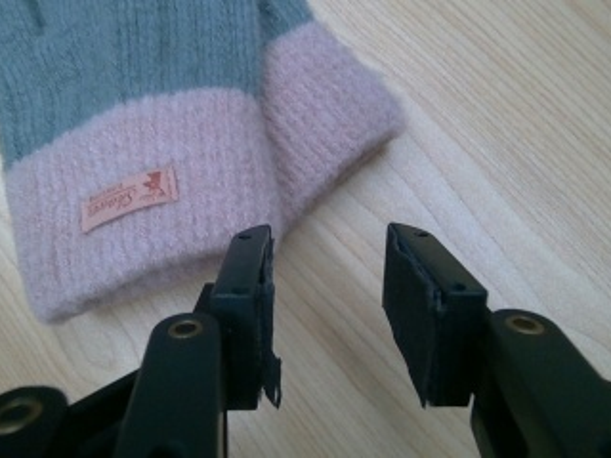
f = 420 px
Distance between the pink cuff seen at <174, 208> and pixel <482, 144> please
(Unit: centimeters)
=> 11.2 centimeters.
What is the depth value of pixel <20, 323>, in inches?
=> 5.3 inches.
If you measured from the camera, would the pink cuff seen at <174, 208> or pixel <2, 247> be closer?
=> The pink cuff seen at <174, 208>.
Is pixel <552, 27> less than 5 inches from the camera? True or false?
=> False.
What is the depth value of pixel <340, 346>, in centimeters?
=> 13.9 centimeters.
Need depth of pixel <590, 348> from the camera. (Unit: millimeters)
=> 143 millimeters.
